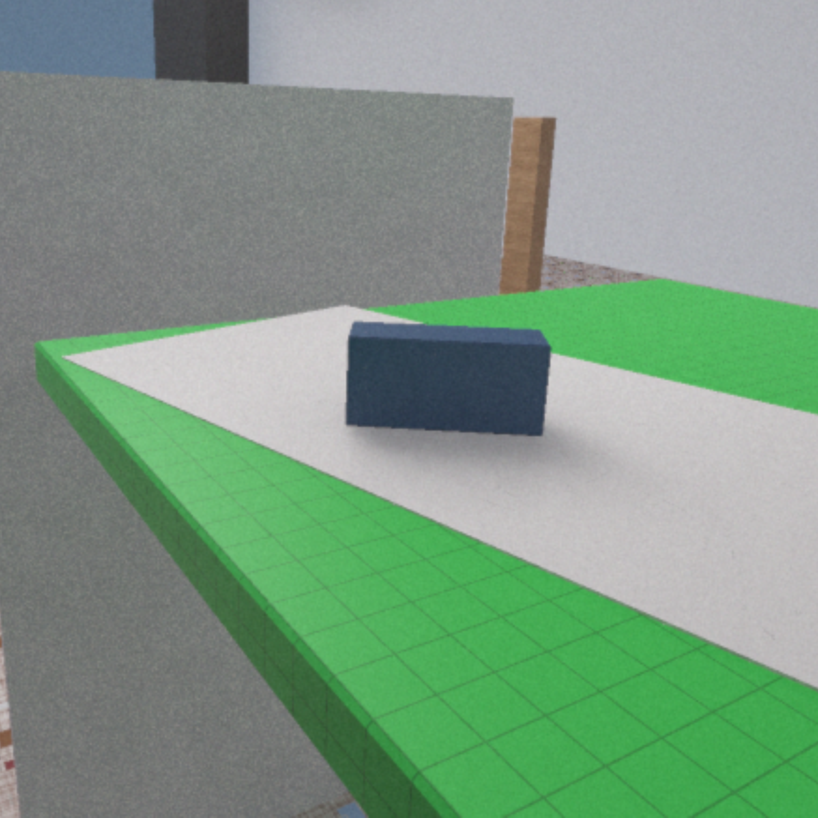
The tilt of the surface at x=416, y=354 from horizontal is 90°.
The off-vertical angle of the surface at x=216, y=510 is 90°.
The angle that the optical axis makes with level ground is 19°.
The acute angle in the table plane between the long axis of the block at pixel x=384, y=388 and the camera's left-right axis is 0°.
